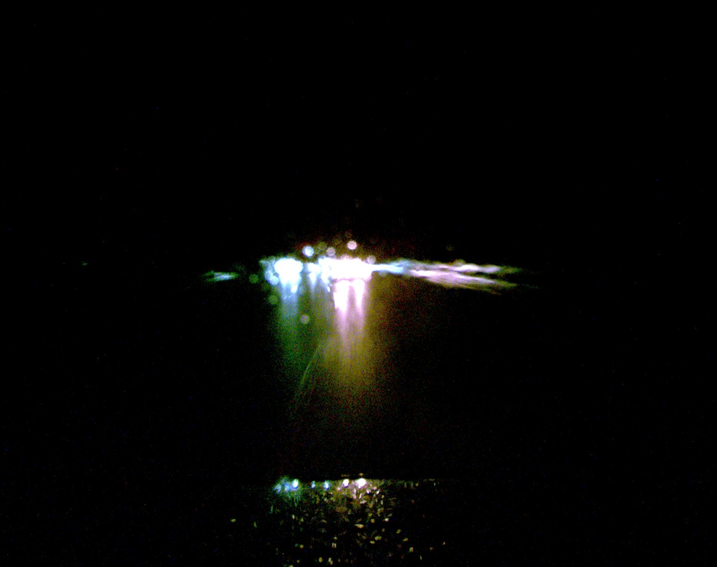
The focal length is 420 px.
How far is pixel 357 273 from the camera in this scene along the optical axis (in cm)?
3344

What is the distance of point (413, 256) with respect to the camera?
41450 mm

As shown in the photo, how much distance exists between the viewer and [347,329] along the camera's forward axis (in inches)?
403

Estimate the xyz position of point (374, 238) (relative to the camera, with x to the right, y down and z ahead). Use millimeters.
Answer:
(2754, -7586, 70501)

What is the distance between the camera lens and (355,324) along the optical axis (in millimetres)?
10664

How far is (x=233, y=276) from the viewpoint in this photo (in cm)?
3679

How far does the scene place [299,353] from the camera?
312 inches

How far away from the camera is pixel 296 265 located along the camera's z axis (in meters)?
57.3

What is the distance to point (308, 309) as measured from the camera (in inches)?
568

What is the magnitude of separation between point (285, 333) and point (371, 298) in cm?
723

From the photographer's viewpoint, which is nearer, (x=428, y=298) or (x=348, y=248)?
(x=428, y=298)

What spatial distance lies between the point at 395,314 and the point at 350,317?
1.30m

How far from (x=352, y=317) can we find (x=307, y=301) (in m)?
5.66

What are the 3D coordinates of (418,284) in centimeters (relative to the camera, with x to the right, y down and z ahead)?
(314, 8, 2188)

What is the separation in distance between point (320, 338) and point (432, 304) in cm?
586

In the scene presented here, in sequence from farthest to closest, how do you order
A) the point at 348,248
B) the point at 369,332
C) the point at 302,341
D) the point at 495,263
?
the point at 348,248 > the point at 495,263 > the point at 369,332 > the point at 302,341

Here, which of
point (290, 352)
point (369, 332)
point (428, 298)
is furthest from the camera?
point (428, 298)

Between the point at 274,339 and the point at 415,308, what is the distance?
537cm

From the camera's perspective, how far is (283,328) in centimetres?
1087

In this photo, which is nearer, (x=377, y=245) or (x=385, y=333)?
(x=385, y=333)

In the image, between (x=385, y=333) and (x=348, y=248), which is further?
(x=348, y=248)

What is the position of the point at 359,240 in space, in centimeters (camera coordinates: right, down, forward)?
(14, -712, 7050)

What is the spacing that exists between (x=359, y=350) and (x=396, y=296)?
9621 mm
